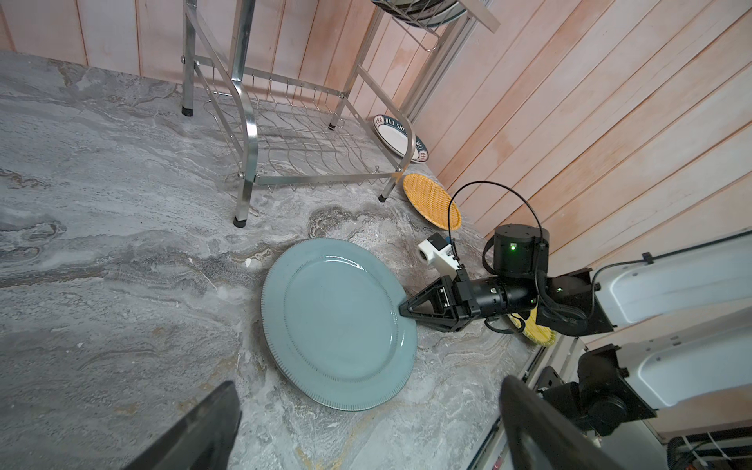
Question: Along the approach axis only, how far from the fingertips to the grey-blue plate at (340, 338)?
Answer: about 18.6cm

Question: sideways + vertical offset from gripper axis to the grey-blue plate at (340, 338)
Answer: 3.6cm to the left; 17.0cm down

